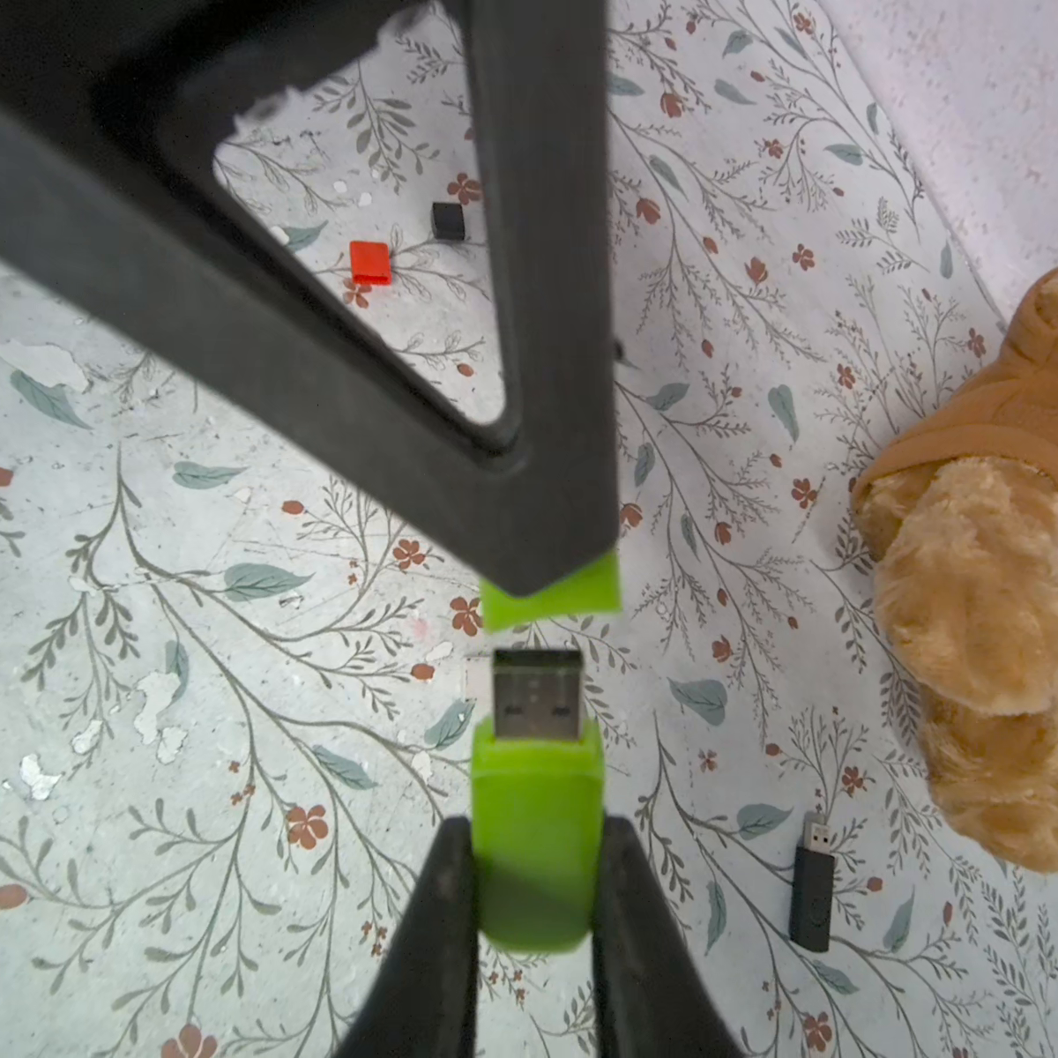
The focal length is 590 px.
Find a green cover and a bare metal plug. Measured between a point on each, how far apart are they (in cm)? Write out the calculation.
Green cover: at (552, 593), depth: about 7.1 cm
Bare metal plug: at (536, 691), depth: about 8.3 cm
Difference in the image plane: about 1.4 cm
Depth difference = 8.3 - 7.1 = 1.2 cm
Distance = sqrt(difference in the image plane^2 + depth difference^2) = sqrt(1.4^2 + 1.2^2) = 1.8 cm
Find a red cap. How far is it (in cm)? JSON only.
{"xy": [369, 261], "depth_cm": 26.7}
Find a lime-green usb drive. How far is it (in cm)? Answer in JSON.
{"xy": [536, 841], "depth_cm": 8.5}
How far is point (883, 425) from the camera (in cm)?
36.2
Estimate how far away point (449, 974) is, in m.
0.065
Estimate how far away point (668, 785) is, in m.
0.274
